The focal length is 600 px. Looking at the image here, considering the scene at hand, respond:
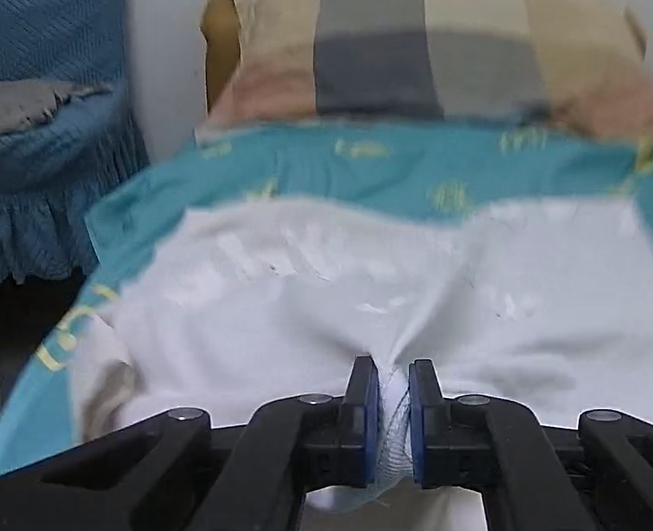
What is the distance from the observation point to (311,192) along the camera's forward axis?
0.570m

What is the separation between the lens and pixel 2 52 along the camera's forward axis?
1.016m

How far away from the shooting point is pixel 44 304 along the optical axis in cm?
112.0

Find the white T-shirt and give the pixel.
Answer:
(429, 314)

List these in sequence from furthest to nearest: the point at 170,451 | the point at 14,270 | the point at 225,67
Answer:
the point at 225,67
the point at 14,270
the point at 170,451

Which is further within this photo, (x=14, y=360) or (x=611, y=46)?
(x=14, y=360)

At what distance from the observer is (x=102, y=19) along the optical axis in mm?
1046

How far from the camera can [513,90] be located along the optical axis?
2.602ft

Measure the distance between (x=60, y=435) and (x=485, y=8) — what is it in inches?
33.49

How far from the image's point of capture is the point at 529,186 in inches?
22.66

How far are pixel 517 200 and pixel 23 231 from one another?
69.6 centimetres

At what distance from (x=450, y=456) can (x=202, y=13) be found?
3.801 ft

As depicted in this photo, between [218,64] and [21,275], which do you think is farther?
[218,64]

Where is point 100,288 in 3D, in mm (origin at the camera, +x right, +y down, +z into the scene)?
(-178, 20, 445)

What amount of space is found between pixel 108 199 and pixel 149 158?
65.8 cm

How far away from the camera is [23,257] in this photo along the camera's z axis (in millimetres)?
838

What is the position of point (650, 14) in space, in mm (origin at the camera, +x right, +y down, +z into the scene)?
(694, -543, 1075)

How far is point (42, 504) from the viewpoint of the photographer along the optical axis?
0.219ft
